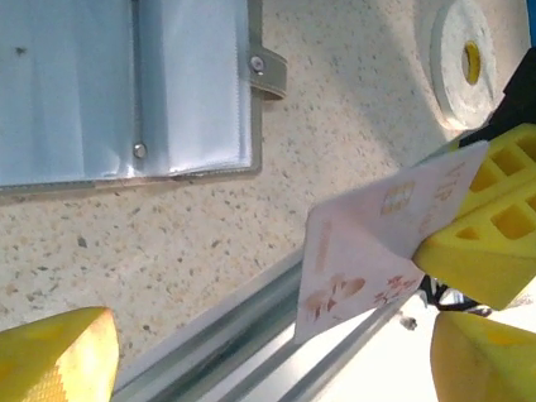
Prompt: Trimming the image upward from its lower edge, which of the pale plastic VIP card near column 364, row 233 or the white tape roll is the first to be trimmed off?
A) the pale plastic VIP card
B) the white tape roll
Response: A) the pale plastic VIP card

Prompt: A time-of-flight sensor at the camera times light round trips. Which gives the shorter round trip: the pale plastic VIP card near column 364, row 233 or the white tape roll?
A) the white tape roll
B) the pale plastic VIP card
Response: B) the pale plastic VIP card

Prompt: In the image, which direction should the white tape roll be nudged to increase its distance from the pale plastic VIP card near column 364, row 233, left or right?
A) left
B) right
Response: B) right

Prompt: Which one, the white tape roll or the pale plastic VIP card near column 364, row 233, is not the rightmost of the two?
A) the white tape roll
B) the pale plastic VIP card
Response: B) the pale plastic VIP card

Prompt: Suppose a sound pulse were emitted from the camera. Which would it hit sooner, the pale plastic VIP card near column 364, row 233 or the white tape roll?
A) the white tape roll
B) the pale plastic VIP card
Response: B) the pale plastic VIP card

